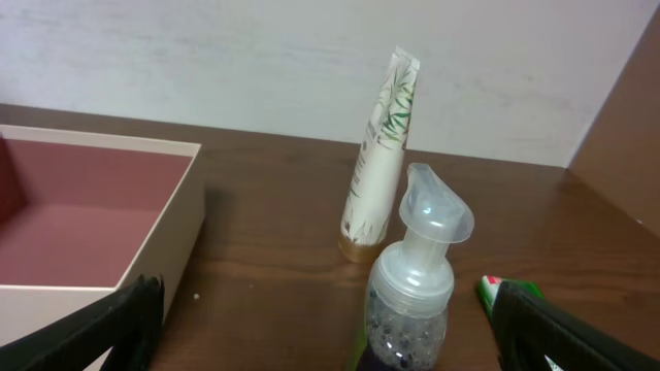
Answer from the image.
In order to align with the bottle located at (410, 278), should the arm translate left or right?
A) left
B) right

B

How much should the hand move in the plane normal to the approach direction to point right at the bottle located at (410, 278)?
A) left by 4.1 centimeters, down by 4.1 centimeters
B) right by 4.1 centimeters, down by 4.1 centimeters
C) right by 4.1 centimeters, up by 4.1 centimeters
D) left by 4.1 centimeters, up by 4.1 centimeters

B

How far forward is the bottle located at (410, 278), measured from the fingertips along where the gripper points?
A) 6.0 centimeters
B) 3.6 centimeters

A

